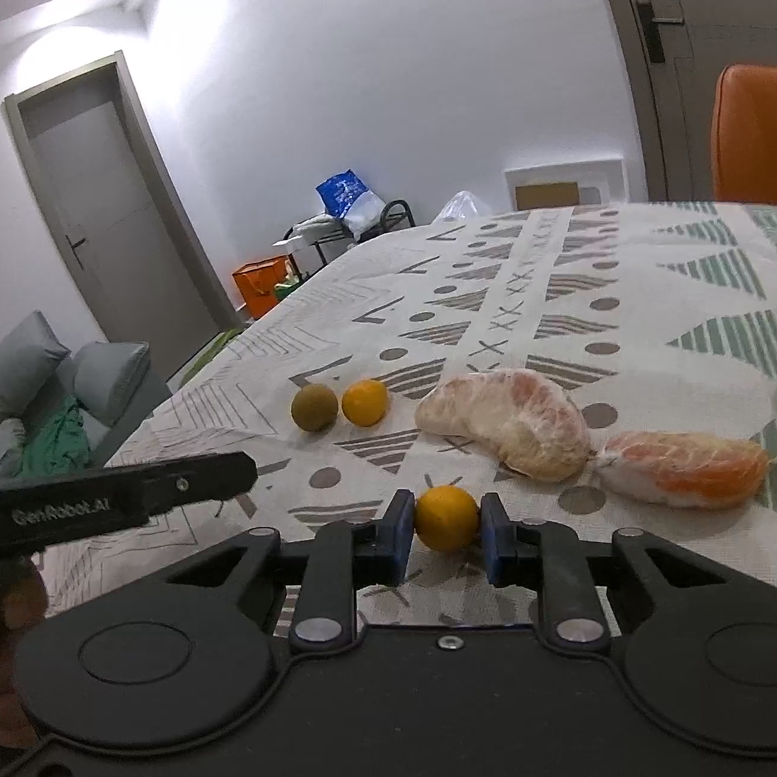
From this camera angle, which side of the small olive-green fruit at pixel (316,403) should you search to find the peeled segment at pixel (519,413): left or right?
right
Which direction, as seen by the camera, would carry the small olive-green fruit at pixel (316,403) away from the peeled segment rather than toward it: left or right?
left
